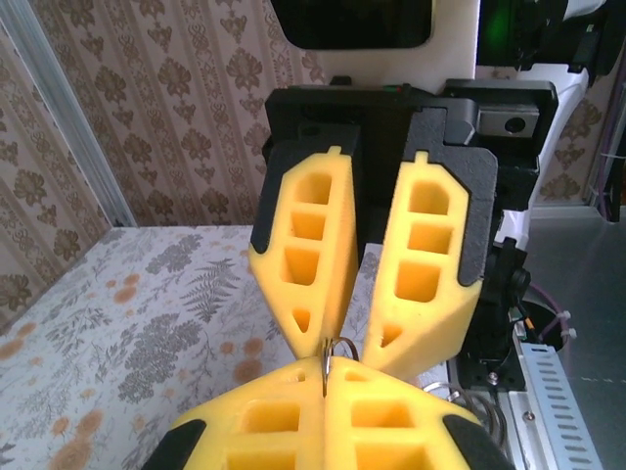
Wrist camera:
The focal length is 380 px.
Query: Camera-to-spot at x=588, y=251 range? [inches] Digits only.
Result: 23.8
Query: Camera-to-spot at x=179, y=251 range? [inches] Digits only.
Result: 30.0
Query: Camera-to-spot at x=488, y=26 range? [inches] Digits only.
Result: 7.9
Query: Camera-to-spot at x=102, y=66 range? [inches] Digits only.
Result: 28.4
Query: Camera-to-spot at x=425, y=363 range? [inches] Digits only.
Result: 4.1
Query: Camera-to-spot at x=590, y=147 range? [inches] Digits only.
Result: 25.7
